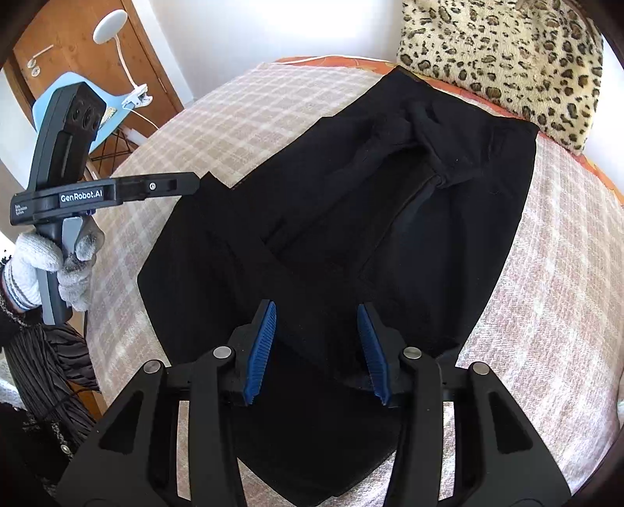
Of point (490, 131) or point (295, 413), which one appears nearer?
point (295, 413)

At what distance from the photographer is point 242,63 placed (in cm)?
73.5

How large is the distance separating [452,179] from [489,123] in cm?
13.9

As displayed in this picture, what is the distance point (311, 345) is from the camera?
0.112m

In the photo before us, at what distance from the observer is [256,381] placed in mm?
70

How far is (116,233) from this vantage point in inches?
8.94

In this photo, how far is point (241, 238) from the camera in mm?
152

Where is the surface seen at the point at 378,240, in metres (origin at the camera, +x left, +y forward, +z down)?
(-0.039, 0.142, -0.003)

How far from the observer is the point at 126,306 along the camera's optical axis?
0.170m

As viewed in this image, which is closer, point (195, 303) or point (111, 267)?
point (195, 303)

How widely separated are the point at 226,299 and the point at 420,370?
111mm

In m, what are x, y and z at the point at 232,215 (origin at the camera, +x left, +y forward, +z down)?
(0.058, 0.165, -0.022)

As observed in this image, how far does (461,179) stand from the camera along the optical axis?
14.8 centimetres

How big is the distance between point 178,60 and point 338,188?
1.642 meters

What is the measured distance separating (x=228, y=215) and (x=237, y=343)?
107 mm

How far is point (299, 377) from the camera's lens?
10.8 cm

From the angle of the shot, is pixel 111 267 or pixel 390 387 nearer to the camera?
pixel 390 387
